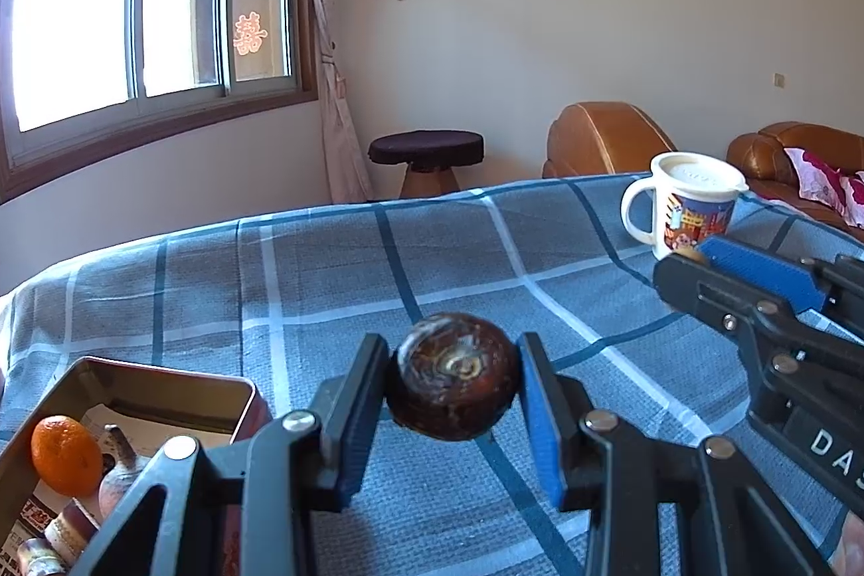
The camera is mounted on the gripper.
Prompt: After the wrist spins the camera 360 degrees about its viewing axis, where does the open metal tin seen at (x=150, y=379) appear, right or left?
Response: left

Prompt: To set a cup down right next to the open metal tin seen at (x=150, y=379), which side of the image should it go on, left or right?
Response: left

